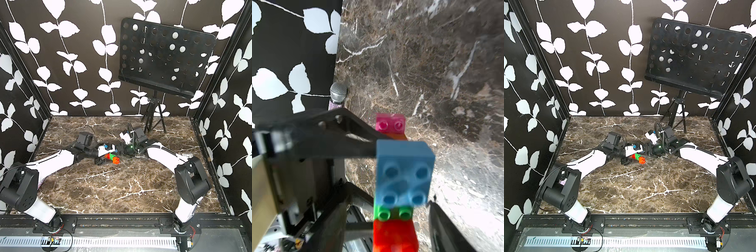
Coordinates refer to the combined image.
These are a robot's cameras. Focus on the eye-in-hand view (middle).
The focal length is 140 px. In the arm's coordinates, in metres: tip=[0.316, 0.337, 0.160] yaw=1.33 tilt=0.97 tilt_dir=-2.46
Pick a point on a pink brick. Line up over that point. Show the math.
Pink brick: at (390, 125)
Going straight down, the gripper lands at: (468, 174)
Offset right in the image ≈ -0.027 m
Offset up in the image ≈ 0.056 m
Image right, in the arm's axes = (cos(yaw), sin(yaw)) = (cos(1.33), sin(1.33)) = (0.238, 0.971)
Image up, in the arm's axes = (-sin(yaw), cos(yaw)) = (-0.971, 0.238)
Move = offset right · image right + offset up · image up = -0.027 · (0.238, 0.971) + 0.056 · (-0.971, 0.238) = (-0.061, -0.013) m
Target = tip + move = (0.316, 0.337) + (-0.061, -0.013) = (0.255, 0.324) m
Length of the move = √((-0.061)² + (-0.013)²) = 0.062 m
Lined up to begin with (within 0.02 m)? 0.062 ≥ 0.02, so no
